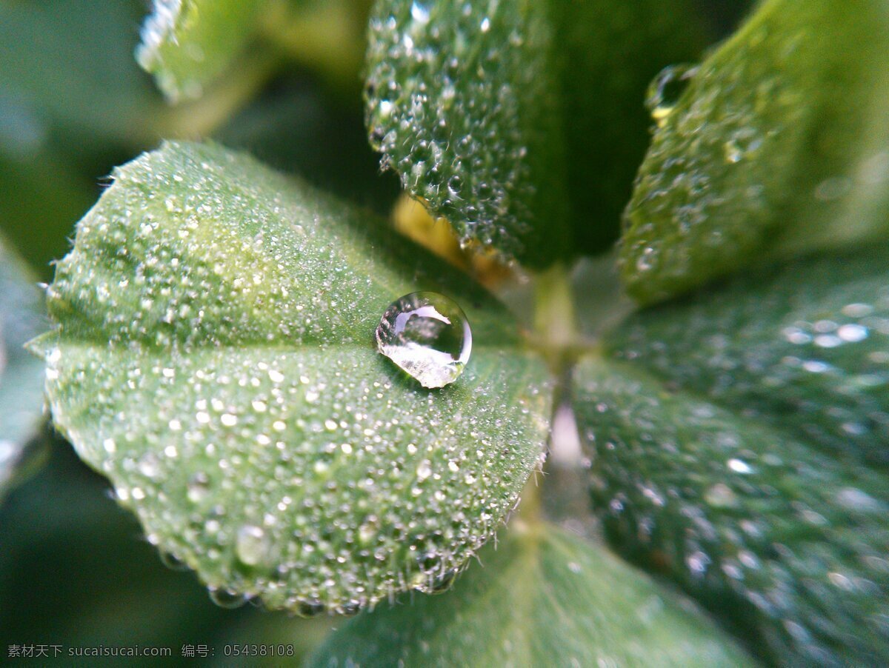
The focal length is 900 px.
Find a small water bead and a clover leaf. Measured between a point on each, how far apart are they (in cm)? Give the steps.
Small water bead: pixel (426, 338), depth: about 2.8 cm
Clover leaf: pixel (278, 386), depth: about 2.5 cm
Gap in the image plane: about 0.4 cm
Depth gap = 2.8 - 2.5 = 0.3 cm
Total distance = sqrt(gap in the image plane^2 + depth gap^2) = sqrt(0.4^2 + 0.3^2) = 0.5 cm
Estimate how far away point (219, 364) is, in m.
0.025
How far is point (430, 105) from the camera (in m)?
0.027
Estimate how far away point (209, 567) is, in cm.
2.3
